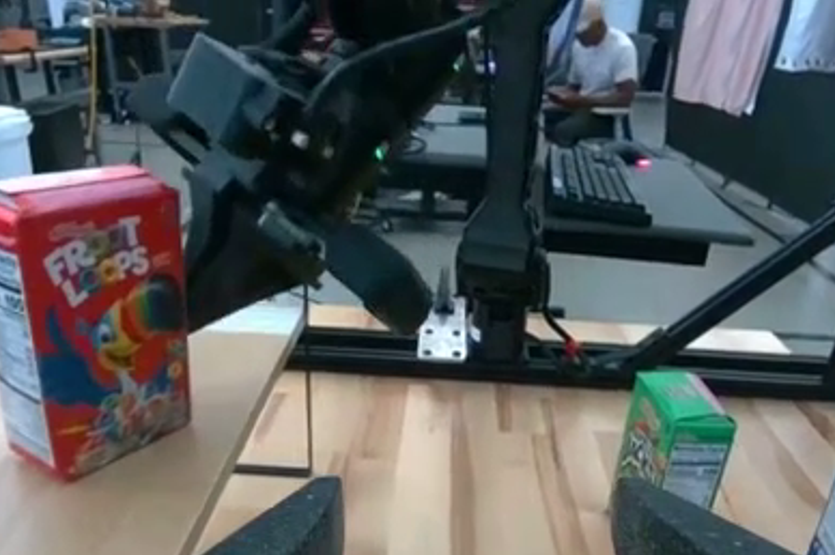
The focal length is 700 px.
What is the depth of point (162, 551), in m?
0.272
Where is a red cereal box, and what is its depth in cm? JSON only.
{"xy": [74, 231], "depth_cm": 26.9}
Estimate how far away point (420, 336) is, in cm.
75.3
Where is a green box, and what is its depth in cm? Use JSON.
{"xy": [681, 429], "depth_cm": 43.1}
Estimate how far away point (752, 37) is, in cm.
489.7
